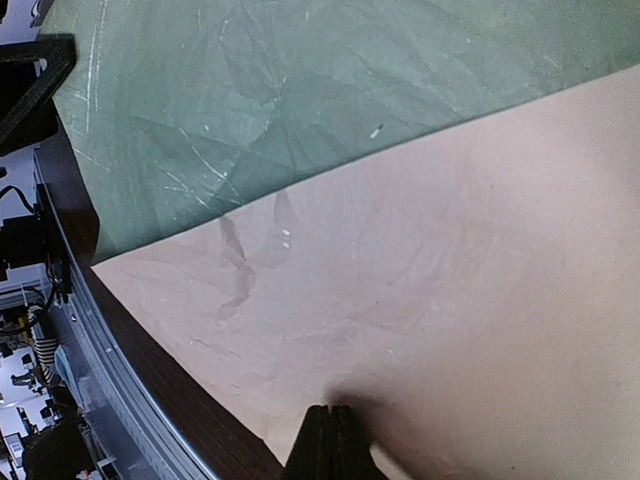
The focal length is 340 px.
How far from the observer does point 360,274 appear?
0.258ft

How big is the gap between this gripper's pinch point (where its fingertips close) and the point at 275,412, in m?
0.026

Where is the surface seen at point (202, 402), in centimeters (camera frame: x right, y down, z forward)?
(-6.1, 8.1, 14.7)

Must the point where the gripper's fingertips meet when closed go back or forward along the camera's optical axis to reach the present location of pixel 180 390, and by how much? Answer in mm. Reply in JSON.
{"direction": "forward", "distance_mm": 69}

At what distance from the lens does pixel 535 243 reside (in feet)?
0.180

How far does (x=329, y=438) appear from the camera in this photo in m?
0.074

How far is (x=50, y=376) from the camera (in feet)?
1.572

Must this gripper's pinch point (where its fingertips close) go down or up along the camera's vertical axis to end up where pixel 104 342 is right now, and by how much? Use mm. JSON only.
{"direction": "down", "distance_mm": 38}

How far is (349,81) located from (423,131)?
22 millimetres

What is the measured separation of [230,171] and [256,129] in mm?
17

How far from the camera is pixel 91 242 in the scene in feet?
0.725

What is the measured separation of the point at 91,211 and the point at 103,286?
0.057 meters

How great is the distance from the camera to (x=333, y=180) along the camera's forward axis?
8.0cm

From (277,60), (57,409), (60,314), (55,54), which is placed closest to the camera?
(277,60)

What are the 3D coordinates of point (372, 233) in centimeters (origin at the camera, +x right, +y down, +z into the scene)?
(1.1, -0.1, 7.5)

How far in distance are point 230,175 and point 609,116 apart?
0.327ft

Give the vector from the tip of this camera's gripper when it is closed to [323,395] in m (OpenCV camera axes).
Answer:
(-0.002, -0.008, 0.001)

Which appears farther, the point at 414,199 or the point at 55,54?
the point at 55,54

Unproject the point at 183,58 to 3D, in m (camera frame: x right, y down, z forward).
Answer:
(-0.054, -0.068, 0.109)

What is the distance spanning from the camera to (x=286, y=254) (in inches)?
3.61

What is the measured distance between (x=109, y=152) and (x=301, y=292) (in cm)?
14.3

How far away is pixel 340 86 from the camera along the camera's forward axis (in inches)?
2.96

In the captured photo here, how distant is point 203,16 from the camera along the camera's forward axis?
100mm

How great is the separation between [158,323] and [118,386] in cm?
16.9

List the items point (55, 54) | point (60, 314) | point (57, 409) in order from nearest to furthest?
point (55, 54)
point (60, 314)
point (57, 409)

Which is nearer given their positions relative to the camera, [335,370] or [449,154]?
[449,154]

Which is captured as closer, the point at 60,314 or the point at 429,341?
the point at 429,341
